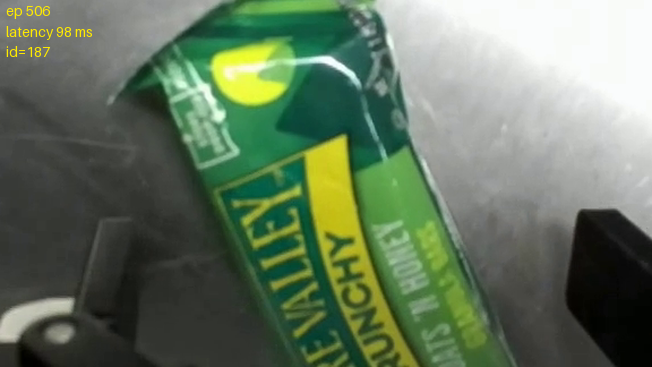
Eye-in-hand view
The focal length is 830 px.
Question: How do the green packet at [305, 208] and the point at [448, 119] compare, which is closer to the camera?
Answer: the green packet at [305, 208]

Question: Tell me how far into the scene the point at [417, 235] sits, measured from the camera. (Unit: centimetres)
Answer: 15 cm

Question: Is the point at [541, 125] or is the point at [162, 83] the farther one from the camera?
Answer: the point at [541, 125]

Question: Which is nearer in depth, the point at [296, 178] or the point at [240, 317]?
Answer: the point at [296, 178]

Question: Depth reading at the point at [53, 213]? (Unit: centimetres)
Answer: 16 cm

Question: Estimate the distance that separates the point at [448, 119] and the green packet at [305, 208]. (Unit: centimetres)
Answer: 4 cm

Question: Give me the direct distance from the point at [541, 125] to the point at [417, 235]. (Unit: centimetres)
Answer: 4 cm

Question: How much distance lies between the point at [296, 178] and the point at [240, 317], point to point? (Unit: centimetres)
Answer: 4 cm

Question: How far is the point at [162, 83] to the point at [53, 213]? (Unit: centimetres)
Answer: 4 cm

